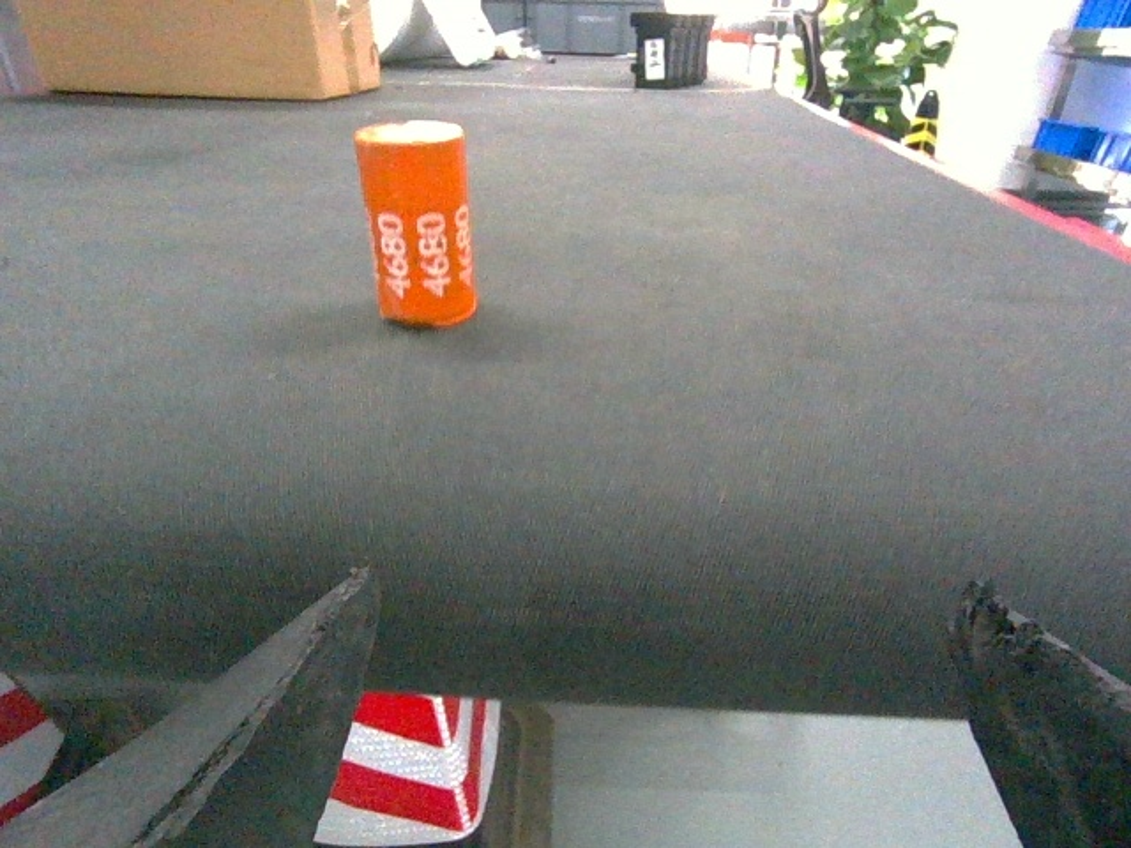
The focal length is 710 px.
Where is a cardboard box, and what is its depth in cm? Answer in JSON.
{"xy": [285, 30], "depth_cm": 101.9}
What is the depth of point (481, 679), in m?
0.227
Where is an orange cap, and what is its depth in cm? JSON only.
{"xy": [410, 163], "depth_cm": 28.0}
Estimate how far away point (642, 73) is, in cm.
138.7
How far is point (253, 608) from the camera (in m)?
0.211
